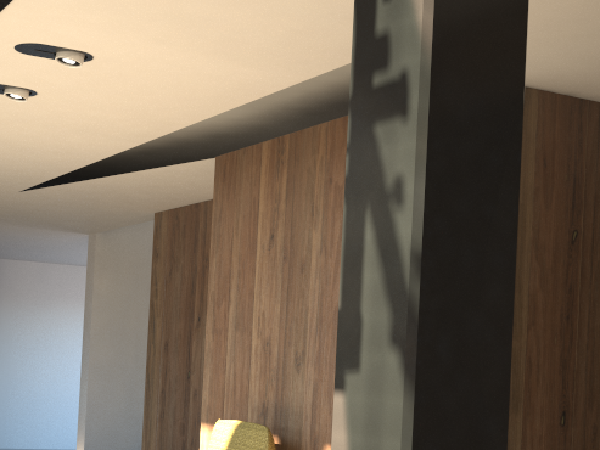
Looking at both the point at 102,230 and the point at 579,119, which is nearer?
the point at 579,119

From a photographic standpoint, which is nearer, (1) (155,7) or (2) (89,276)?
(1) (155,7)

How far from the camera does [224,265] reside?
6565 millimetres

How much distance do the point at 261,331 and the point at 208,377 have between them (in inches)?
26.7

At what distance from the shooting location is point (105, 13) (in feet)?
13.4

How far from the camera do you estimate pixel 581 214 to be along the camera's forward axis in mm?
5088

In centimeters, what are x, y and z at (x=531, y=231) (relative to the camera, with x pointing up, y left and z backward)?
(-4, -101, -492)

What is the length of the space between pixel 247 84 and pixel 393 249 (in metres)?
3.68

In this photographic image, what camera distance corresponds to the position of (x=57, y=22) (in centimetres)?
421

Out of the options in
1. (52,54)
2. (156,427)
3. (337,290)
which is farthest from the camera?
(156,427)

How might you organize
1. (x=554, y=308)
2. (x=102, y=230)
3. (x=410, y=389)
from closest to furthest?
(x=410, y=389)
(x=554, y=308)
(x=102, y=230)

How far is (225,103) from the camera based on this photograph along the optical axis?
17.9ft

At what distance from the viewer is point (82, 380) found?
36.9ft

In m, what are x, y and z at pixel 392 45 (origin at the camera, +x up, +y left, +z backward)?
(0.24, -0.12, -1.53)

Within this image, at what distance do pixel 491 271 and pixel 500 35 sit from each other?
320mm

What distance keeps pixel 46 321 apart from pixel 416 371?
47.3 ft

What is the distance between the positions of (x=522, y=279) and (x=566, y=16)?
1.29 meters

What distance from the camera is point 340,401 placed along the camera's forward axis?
1531mm

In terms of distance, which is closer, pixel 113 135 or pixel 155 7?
pixel 155 7

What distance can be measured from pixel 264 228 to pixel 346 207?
463cm

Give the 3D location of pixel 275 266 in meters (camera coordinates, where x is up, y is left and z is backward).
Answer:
(-0.23, 0.14, -6.04)

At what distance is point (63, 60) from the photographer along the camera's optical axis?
466 centimetres

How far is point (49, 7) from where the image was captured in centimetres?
404
